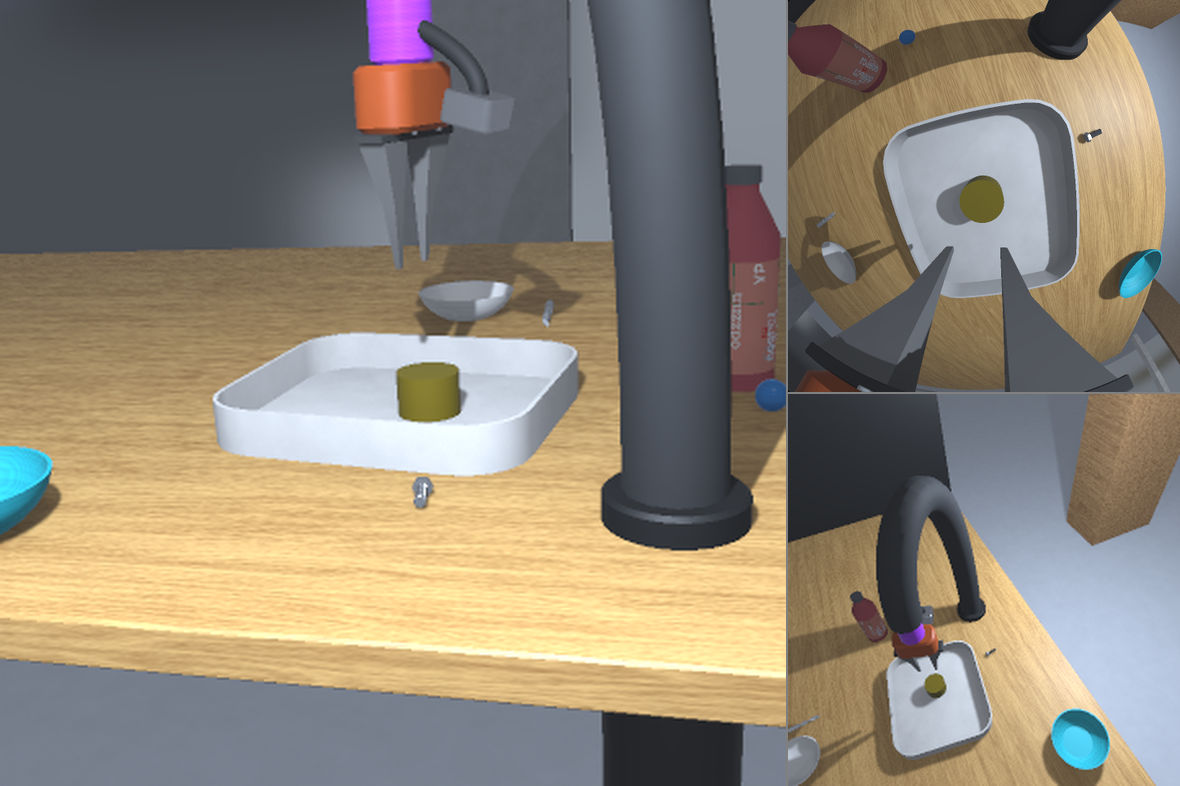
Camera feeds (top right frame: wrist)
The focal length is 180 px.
The drill bit @ column 825, row 220, left or right of the fingertips, and how much? Tell me briefly. -> Should be 337mm to the left.
In the gripper's camera frame: up or down to point at the bowl @ column 838, row 261? Tell me briefly. -> Down, in the camera frame.
Estimate the left/right move needed to align the gripper with the tray @ column 1025, row 180. Tell me briefly. -> From here, 54mm to the right.
What's the camera's distance to the cylinder @ column 981, row 199? Tell me briefly. -> About 198mm.
Estimate the camera's range to the bowl @ column 838, row 261. Answer in a sentence. -> It's roughly 272mm from the lens.
so is the bolt @ column 1092, row 135 left of the tool tip or what
(yes/no) -> No
